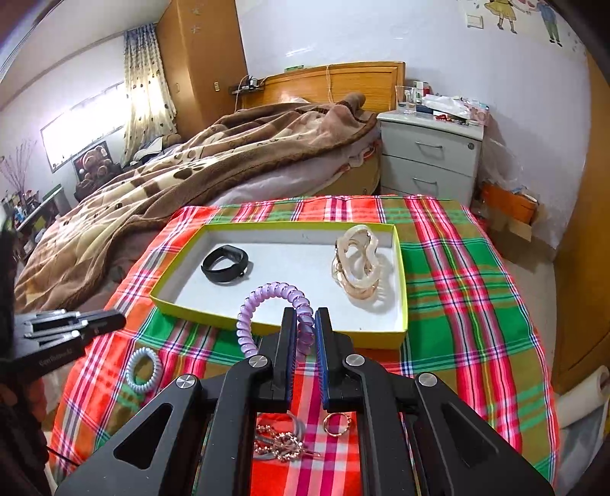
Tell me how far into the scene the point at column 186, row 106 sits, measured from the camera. around 64.7 inches
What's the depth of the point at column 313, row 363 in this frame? around 7.5 inches
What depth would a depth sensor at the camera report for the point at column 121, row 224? around 21.4 inches
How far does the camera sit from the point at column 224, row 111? around 65.6 inches
